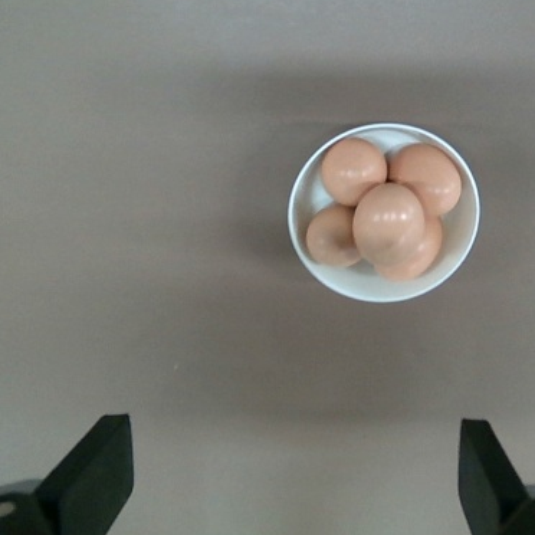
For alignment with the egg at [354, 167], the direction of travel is right.
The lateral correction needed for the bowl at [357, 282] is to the right.
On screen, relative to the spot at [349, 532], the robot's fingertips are higher.
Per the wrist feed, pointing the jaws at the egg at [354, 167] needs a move up.
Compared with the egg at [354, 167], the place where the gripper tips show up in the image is lower.
